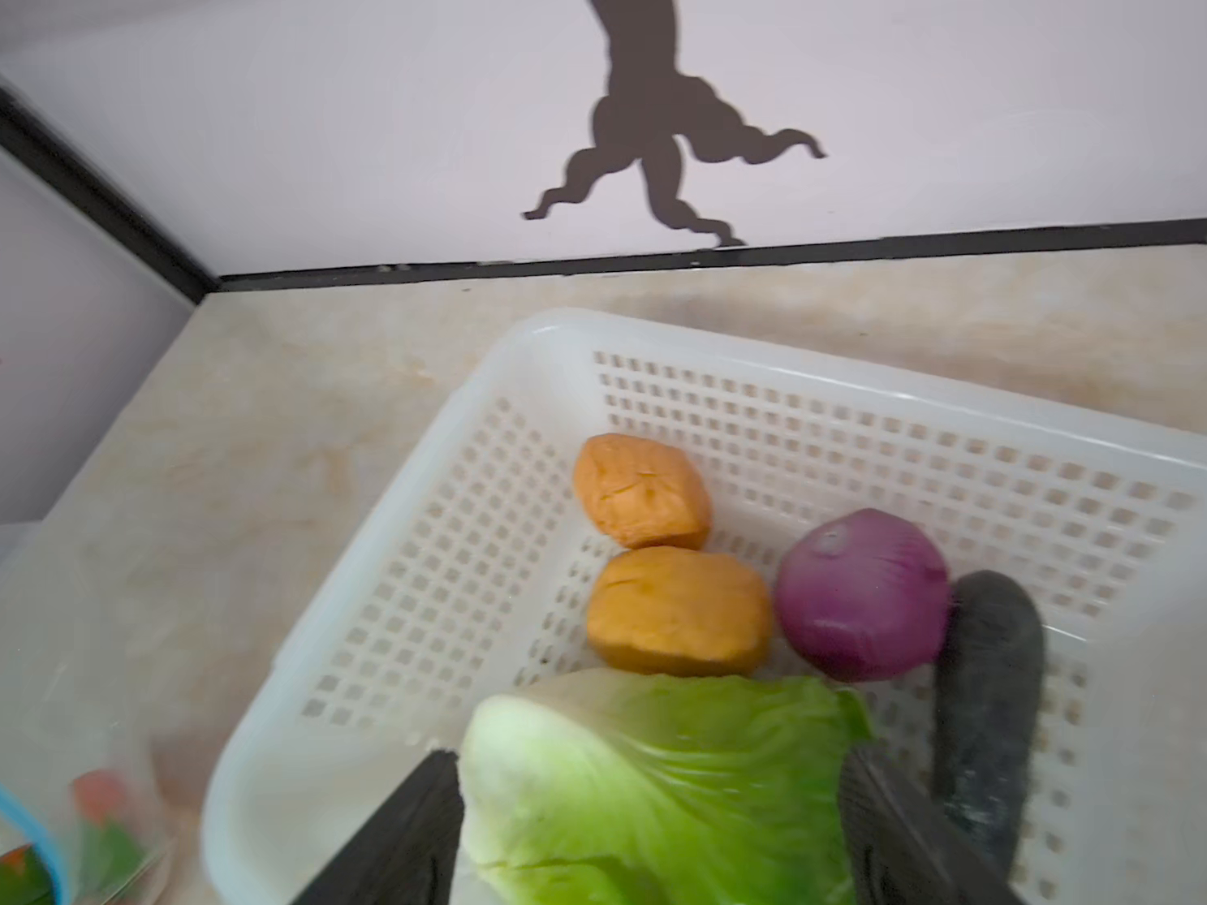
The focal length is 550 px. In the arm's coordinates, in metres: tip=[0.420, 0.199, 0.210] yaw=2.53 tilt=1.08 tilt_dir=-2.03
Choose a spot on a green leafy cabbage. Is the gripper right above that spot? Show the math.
Green leafy cabbage: pixel (676, 842)
Going straight down, the gripper lands at: (724, 809)
Error right in the image ≈ -0.015 m
Error up in the image ≈ -0.008 m
Image right, in the arm's axes = (cos(yaw), sin(yaw)) = (cos(2.53), sin(2.53)) = (-0.819, 0.574)
Image up, in the arm's axes = (-sin(yaw), cos(yaw)) = (-0.574, -0.819)
Move = error right * image right + error up * image up = -0.015 * (-0.819, 0.574) + (-0.008) * (-0.574, -0.819) = (0.017, -0.002) m
Goal = tip + move = (0.420, 0.199) + (0.017, -0.002) = (0.437, 0.197) m
Length of the move = sqrt(0.017^2 + (-0.002)^2) = 0.017 m
Lined up (within 0.02 m)? 0.017 < 0.02, so yes
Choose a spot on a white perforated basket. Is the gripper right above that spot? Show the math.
White perforated basket: pixel (740, 364)
Going straight down, the gripper lands at: (724, 809)
Error right in the image ≈ 0.022 m
Error up in the image ≈ 0.161 m
Image right, in the arm's axes = (cos(yaw), sin(yaw)) = (cos(2.53), sin(2.53)) = (-0.819, 0.574)
Image up, in the arm's axes = (-sin(yaw), cos(yaw)) = (-0.574, -0.819)
Move = error right * image right + error up * image up = 0.022 * (-0.819, 0.574) + 0.161 * (-0.574, -0.819) = (-0.110, -0.119) m
Goal = tip + move = (0.420, 0.199) + (-0.110, -0.119) = (0.310, 0.080) m
Length of the move = sqrt((-0.110)^2 + (-0.119)^2) = 0.162 m
Lined up (within 0.02 m)? 0.162 >= 0.02, so no
